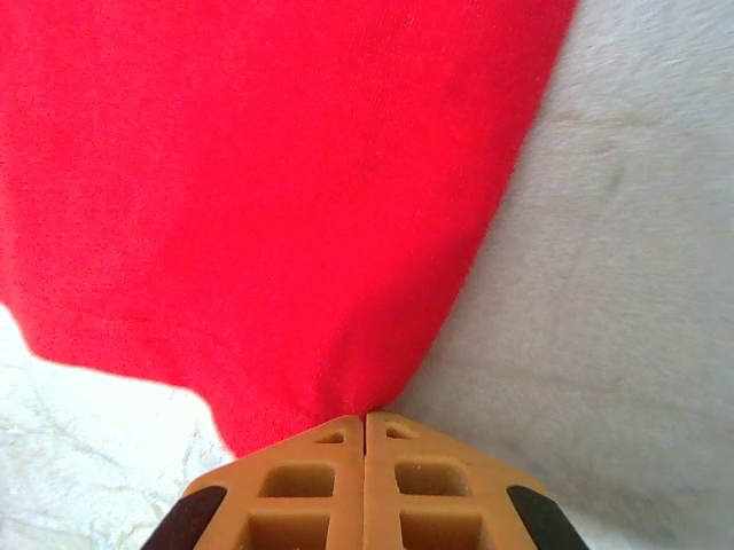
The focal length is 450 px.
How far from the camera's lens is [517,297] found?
82 millimetres

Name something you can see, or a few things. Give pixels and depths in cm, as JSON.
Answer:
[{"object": "red cloth", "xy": [264, 195], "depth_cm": 9.3}]

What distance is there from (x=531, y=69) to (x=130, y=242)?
0.096 metres

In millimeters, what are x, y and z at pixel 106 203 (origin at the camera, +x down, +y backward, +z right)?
(-17, -111, -64)

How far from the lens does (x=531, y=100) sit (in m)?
0.072

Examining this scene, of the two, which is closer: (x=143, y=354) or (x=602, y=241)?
(x=602, y=241)

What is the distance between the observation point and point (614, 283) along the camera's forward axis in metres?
0.075

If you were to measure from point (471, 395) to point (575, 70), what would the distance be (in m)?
0.061

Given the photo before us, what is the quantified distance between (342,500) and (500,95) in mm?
65

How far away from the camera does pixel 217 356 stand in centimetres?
11.2

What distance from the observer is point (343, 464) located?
0.070 m

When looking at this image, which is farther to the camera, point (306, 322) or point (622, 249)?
point (306, 322)

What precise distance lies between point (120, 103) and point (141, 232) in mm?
29

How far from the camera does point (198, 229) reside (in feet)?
0.334

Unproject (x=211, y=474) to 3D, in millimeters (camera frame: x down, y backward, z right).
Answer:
(31, -68, -23)

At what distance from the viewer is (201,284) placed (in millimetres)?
107

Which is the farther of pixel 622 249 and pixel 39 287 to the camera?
pixel 39 287

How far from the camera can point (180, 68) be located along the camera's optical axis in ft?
0.304
